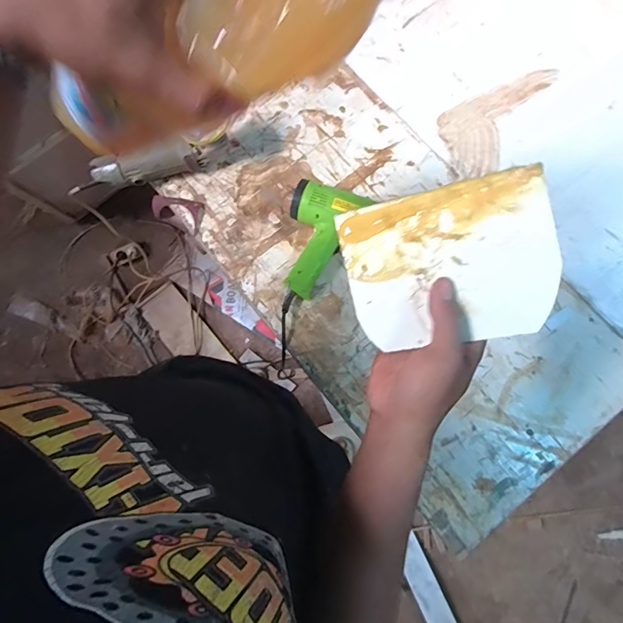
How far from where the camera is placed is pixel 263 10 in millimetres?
207

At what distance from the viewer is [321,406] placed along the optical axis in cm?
154.1

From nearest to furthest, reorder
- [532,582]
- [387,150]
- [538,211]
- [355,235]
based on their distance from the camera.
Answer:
[538,211] < [355,235] < [387,150] < [532,582]

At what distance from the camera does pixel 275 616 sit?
24.2cm

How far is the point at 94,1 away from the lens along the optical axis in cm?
20.8

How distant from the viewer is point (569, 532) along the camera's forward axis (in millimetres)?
1449

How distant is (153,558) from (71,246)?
1.88 m

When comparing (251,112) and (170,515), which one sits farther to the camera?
(251,112)

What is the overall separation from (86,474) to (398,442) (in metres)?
0.22

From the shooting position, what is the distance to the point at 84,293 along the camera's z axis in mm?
1715

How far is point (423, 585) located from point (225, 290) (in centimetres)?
121.8

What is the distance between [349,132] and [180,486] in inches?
28.96

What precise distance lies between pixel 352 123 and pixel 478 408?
0.58m

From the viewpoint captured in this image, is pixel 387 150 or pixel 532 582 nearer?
pixel 387 150

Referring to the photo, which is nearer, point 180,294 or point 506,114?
point 506,114

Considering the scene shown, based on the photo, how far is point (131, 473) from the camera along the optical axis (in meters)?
0.25

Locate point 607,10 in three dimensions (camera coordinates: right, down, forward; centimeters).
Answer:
(61.5, -62.5, 88.6)

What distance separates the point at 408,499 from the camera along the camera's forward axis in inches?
13.59

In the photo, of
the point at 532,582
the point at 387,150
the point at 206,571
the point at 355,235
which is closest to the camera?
the point at 206,571

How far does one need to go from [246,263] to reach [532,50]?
0.73 metres

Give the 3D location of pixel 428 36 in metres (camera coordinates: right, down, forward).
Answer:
(0.240, -0.563, 0.874)

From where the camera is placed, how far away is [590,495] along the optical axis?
1.54 m

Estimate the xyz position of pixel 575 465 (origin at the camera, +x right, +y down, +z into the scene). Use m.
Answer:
(0.990, 0.577, 1.598)
